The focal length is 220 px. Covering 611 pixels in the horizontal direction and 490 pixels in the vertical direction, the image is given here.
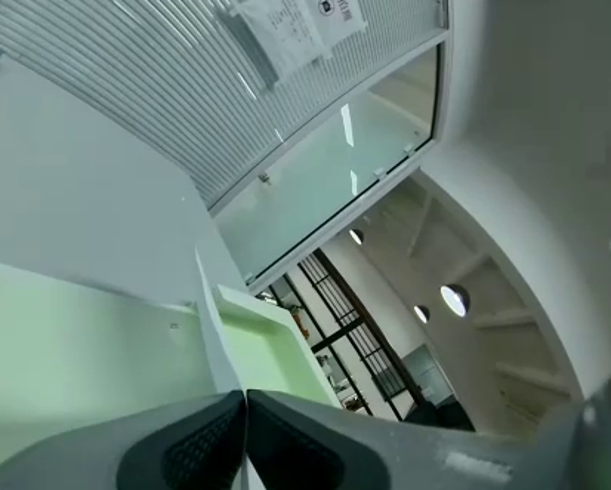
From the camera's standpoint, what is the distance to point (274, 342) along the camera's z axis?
391 mm

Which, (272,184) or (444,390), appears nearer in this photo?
(272,184)

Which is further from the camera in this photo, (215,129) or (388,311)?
(388,311)

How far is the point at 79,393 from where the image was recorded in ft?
0.276

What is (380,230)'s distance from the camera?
6.232 meters

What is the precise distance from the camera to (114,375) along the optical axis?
4.72 inches

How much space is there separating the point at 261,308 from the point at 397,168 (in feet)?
6.223

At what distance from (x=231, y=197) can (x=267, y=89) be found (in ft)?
1.655

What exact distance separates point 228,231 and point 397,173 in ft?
5.163

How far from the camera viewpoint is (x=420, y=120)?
1819mm

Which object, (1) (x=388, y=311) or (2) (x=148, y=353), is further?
(1) (x=388, y=311)

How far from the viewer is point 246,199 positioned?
211.6cm

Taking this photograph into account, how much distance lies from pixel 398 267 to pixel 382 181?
4523 millimetres

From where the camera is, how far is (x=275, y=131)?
96.3 centimetres

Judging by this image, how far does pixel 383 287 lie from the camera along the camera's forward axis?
5.960m

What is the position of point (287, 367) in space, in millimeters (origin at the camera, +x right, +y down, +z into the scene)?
(-25, 219, 363)

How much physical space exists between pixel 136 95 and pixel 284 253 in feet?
4.934

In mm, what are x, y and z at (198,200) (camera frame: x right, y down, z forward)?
(-318, -145, 631)

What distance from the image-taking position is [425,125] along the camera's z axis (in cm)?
181.8

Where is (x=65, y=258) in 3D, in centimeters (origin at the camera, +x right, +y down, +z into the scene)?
(-23.7, 0.3, 14.5)

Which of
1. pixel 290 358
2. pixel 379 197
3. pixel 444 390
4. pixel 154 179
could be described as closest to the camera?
pixel 290 358

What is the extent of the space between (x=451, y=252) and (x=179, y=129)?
5359 millimetres

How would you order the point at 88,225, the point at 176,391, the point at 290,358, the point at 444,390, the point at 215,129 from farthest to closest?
the point at 444,390 → the point at 215,129 → the point at 290,358 → the point at 88,225 → the point at 176,391
